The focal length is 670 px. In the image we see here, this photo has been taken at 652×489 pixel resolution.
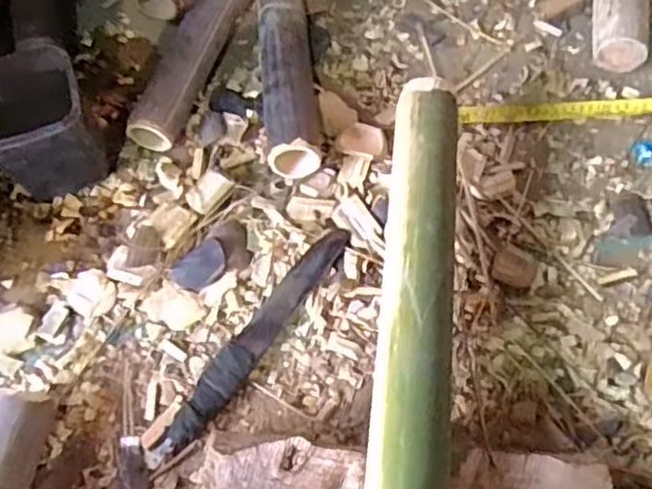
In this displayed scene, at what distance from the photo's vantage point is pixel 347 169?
0.730 m

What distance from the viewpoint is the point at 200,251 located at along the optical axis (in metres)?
0.700

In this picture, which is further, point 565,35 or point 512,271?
point 565,35

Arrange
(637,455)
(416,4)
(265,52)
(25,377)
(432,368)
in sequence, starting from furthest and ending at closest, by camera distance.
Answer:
1. (416,4)
2. (265,52)
3. (25,377)
4. (637,455)
5. (432,368)

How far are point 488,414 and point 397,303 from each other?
0.503 feet

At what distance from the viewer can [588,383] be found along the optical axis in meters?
0.620

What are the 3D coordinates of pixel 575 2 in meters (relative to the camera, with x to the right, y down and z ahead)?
(0.312, -0.303, 0.823)

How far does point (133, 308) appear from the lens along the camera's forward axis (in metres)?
0.685

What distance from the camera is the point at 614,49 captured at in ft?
2.423

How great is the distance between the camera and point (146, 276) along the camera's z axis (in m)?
0.691

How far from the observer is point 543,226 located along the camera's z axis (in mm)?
694

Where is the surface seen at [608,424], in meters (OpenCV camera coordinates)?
(0.255, 0.162, 0.604)

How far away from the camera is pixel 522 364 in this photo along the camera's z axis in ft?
2.074

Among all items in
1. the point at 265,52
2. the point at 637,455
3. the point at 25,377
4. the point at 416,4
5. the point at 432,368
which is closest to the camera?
the point at 432,368

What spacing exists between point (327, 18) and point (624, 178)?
0.402 meters

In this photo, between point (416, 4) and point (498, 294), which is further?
point (416, 4)

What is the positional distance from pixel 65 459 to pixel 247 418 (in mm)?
168

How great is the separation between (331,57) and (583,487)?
0.537 metres

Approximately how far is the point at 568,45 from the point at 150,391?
611 mm

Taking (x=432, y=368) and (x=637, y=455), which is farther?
(x=637, y=455)

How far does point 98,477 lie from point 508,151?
0.529 m

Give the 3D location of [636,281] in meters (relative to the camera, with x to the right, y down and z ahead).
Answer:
(0.308, 0.037, 0.661)

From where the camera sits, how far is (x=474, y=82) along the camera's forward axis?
0.782 m
